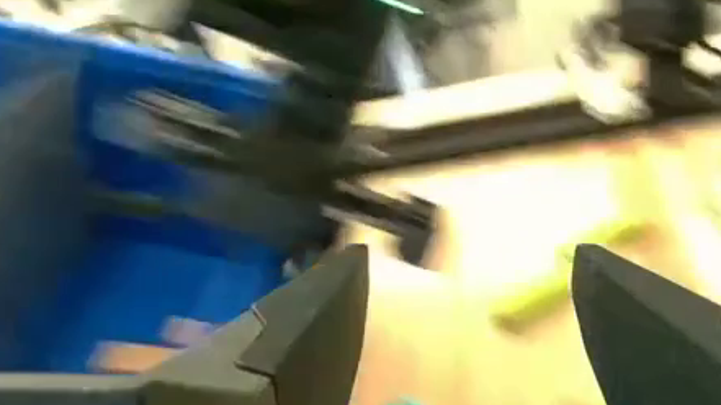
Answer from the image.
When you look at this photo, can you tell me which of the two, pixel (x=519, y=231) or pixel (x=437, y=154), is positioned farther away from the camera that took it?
pixel (x=437, y=154)
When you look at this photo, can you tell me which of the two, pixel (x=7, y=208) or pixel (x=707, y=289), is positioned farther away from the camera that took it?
pixel (x=7, y=208)
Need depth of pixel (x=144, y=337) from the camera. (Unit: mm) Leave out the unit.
448
